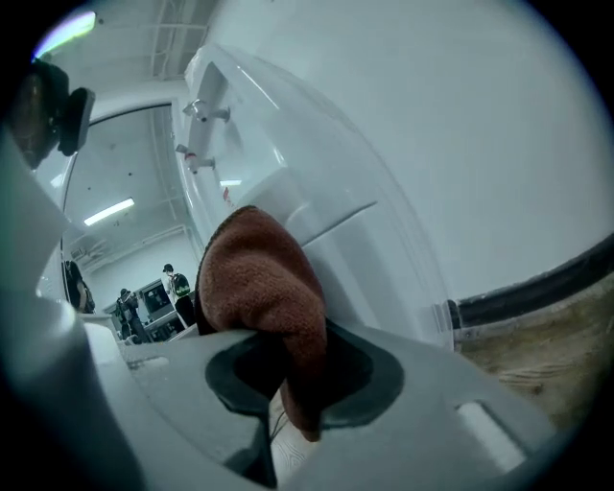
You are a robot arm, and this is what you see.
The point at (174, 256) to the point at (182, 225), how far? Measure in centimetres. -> Looks like 94.4 centimetres.
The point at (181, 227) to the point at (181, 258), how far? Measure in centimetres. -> Looks like 92.7 centimetres.
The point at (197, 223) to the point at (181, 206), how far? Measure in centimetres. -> Looks like 383.4 centimetres.
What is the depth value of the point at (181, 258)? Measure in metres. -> Roughly 3.259 metres from the viewpoint.
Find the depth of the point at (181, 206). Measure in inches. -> Its depth is about 122.1 inches.
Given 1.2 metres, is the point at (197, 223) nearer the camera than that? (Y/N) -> Y
